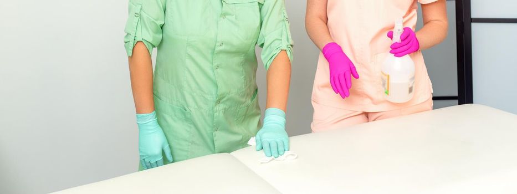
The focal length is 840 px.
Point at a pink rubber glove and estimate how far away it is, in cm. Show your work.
Pixel: (339, 69)
Opposite edges: (331, 42), (348, 96)
Size in pixels = √((348 − 331)² + (96 − 42)²) = 57 px
Actual size ≈ 22.7 cm
Distance from the camera = focal length × actual size ÷ size in pixels = 840 × 22.7 ÷ 57 = 334.5 cm
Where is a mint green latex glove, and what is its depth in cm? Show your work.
Pixel: (152, 141)
Opposite edges: (146, 113), (157, 166)
Size in pixels = √((157 − 146)² + (166 − 113)²) = 54 px
Actual size ≈ 21.4 cm
Distance from the camera = focal length × actual size ÷ size in pixels = 840 × 21.4 ÷ 54 = 332.9 cm
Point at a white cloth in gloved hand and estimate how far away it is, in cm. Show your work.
Pixel: (280, 158)
Opposite edges: (247, 144), (295, 158)
Size in pixels = √((295 − 247)² + (158 − 144)²) = 50 px
Actual size ≈ 17.5 cm
Distance from the camera = focal length × actual size ÷ size in pixels = 840 × 17.5 ÷ 50 = 294.0 cm
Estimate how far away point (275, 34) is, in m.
3.345
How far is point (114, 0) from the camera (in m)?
4.342
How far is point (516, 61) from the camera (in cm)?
437.1
